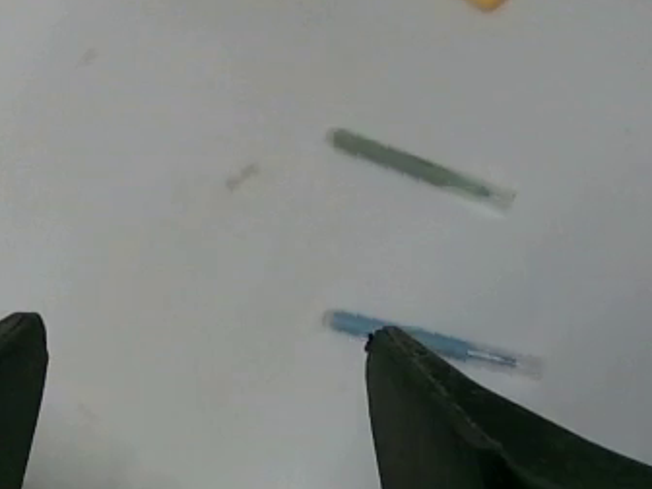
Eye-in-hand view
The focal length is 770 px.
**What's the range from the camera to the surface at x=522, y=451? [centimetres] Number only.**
8.7

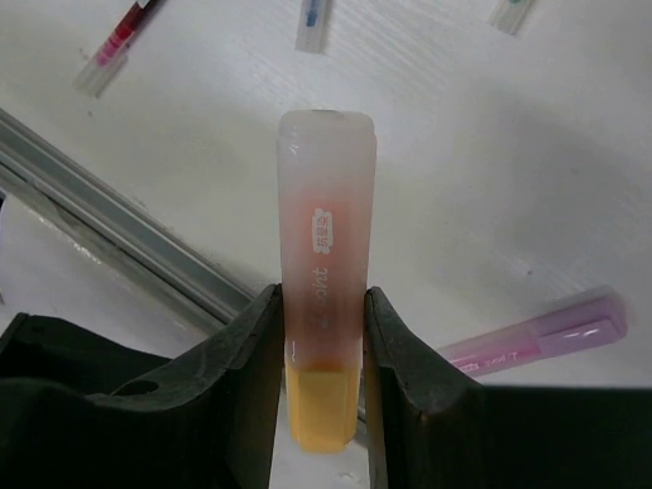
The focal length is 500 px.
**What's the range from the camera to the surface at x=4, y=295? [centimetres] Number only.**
48.4

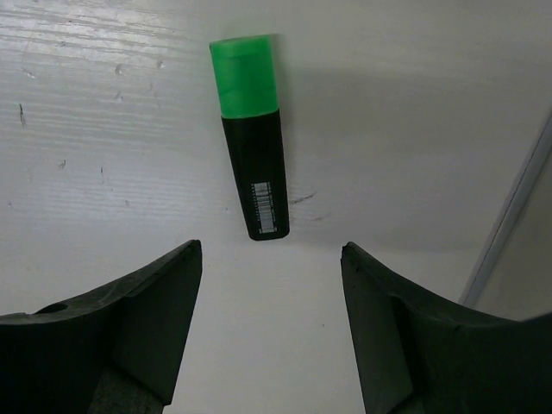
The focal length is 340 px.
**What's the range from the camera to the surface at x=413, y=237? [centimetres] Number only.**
21.2

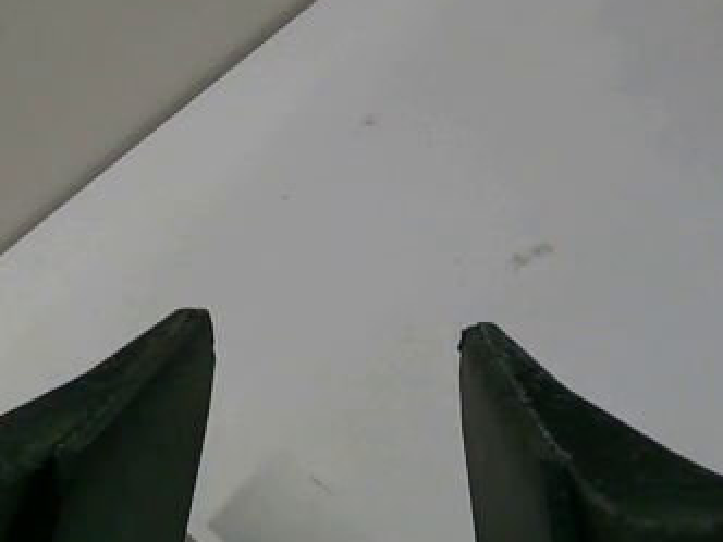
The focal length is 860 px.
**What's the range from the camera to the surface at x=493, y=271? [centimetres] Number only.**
49.3

